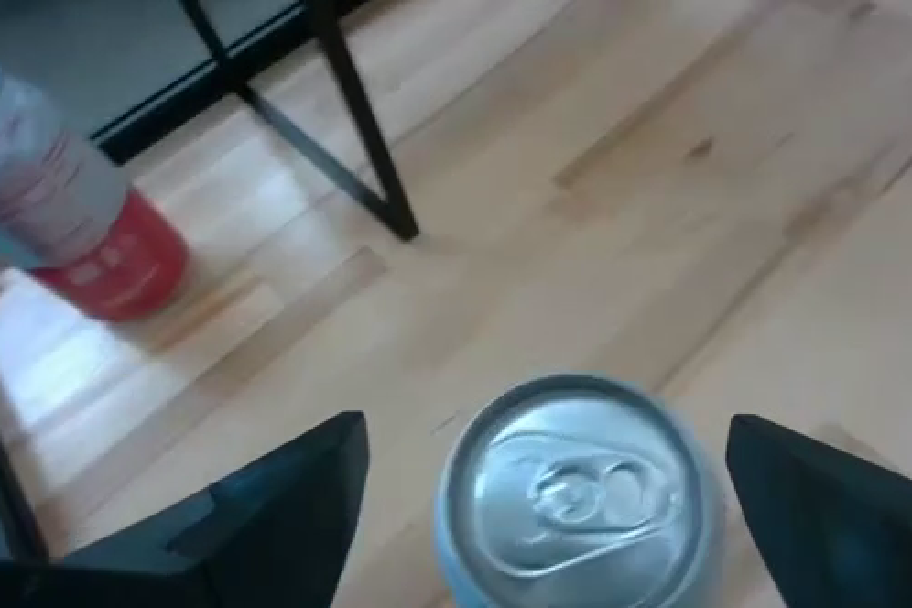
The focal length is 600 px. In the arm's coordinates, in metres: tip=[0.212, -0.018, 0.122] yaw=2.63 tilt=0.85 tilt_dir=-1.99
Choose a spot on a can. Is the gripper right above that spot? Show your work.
Can: pixel (6, 174)
Spot straight below the gripper: (562, 554)
Error right in the image ≈ -0.207 m
Error up in the image ≈ 0.130 m
Image right, in the arm's axes = (cos(yaw), sin(yaw)) = (cos(2.63), sin(2.63)) = (-0.872, 0.490)
Image up, in the arm's axes = (-sin(yaw), cos(yaw)) = (-0.490, -0.872)
Move = error right · image right + error up · image up = -0.207 · (-0.872, 0.490) + 0.130 · (-0.490, -0.872) = (0.117, -0.215) m
New position = tip + move = (0.212, -0.018) + (0.117, -0.215) = (0.329, -0.233) m
Distance to move = √(0.117² + (-0.215)²) = 0.245 m
Lined up (within 0.02 m)? 0.245 ≥ 0.02, so no
